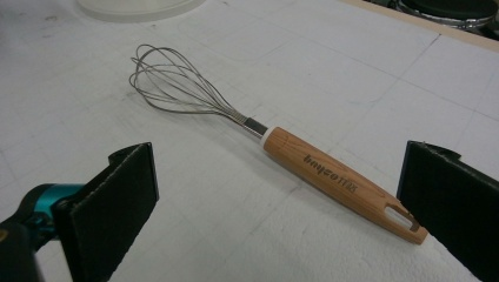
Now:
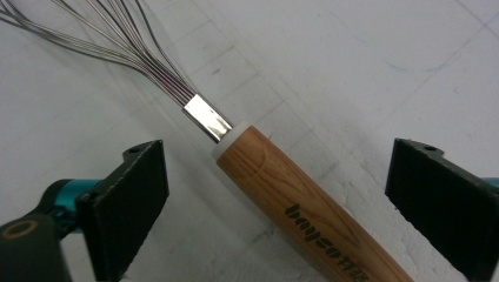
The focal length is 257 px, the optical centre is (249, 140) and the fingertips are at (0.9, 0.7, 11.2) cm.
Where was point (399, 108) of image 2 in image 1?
[360, 121]
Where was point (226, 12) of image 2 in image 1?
[254, 91]
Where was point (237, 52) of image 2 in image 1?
[263, 107]
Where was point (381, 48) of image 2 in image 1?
[342, 95]
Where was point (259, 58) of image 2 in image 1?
[275, 108]
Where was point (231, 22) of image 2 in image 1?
[257, 95]
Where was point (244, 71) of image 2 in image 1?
[268, 114]
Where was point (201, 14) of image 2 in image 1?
[241, 93]
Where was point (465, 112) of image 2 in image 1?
[400, 118]
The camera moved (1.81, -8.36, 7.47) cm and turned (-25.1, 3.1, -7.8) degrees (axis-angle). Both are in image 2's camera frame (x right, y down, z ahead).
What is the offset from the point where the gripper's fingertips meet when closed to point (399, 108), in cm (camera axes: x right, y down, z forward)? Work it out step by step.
Same point in image 1: (360, 121)
Lens distortion: small
Corrected for the turn = (360, 121) rotated by (25.1, -3.1, 7.8) degrees = (366, 15)
Parallax in y = 15 - 108 = -93 px
Pixels from centre = 15 - 140 = -125 px
Depth = (focal length * move down - pixels from centre * move ahead) / parallax = (257 * (-8.36) - (-125) * 7.47) / (-93) = (-2148.52 - (-933.75)) / (-93) = -1214.77 / (-93) = 13.1 cm
Right of the camera = (x - centre x) * depth / focal length = (399 - 249) * 13.1 / 257 = 7.6 cm
Down from the camera = (y - centre y) * depth / focal length = (108 - 140) * 13.1 / 257 = -1.6 cm
From the fingertips = (right, down, depth) - fingertips = (7.6, -1.6, 13.1) - (0.9, 0.7, 11.2) = (6.7, -2.3, 1.9) cm
Between the fingers? no
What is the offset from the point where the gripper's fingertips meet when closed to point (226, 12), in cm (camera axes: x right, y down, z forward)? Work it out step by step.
Same point in image 1: (254, 91)
Lens distortion: small
Corrected for the turn = (254, 91) rotated by (25.1, -3.1, 7.8) degrees = (256, -45)
Parallax in y = -45 - 12 = -57 px
Pixels from centre = -45 - 140 = -185 px
Depth = (focal length * move down - pixels from centre * move ahead) / parallax = (257 * (-8.36) - (-185) * 7.47) / (-57) = (-2148.52 - (-1381.95)) / (-57) = -766.57 / (-57) = 13.4 cm
Right of the camera = (x - centre x) * depth / focal length = (226 - 249) * 13.4 / 257 = -1.2 cm
Down from the camera = (y - centre y) * depth / focal length = (12 - 140) * 13.4 / 257 = -6.7 cm
From the fingertips = (right, down, depth) - fingertips = (-1.2, -6.7, 13.4) - (0.9, 0.7, 11.2) = (-2.1, -7.4, 2.2) cm
Between the fingers? no
